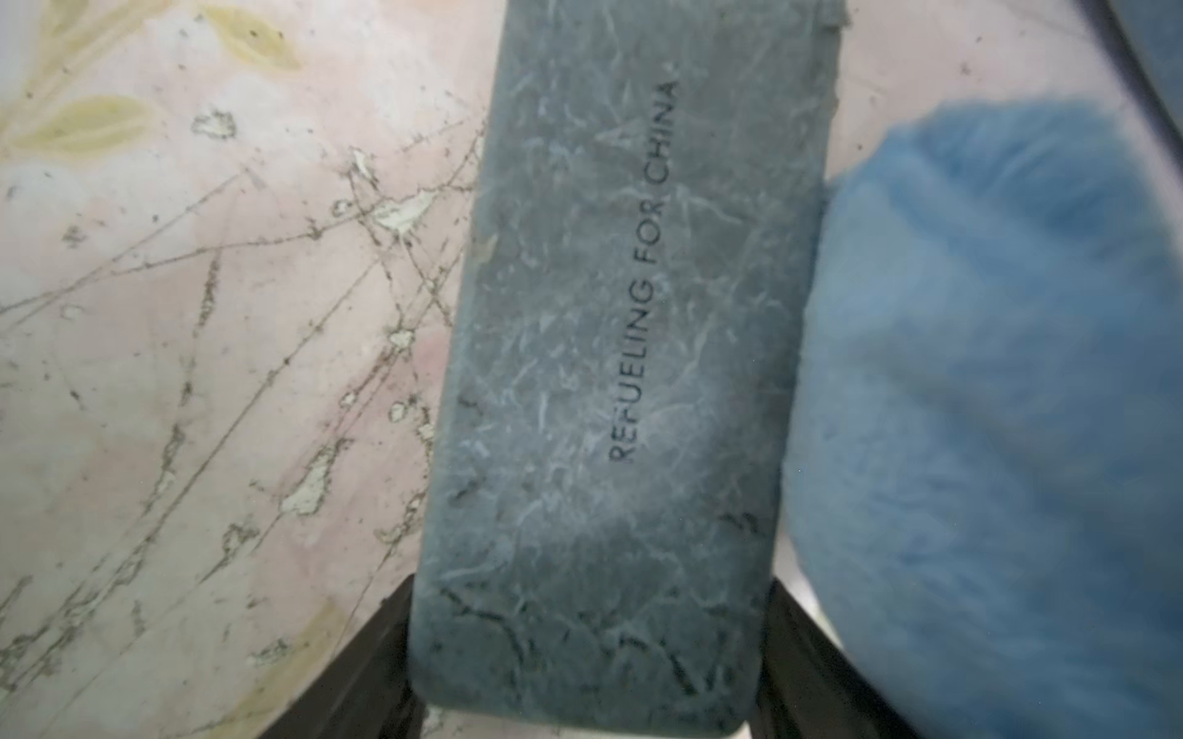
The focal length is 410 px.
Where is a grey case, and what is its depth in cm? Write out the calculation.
Pixel: (564, 358)
Endpoints: (455, 329), (795, 375)
Size in the image = sqrt((795 - 455)^2 + (375 - 329)^2) = 343 px
Physical size: about 6.3 cm
Depth = focal length * physical size / size in the image = 410 * 6.3 / 343 = 7.5 cm
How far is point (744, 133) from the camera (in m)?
0.078
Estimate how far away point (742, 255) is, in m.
0.077
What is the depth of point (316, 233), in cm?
10.4
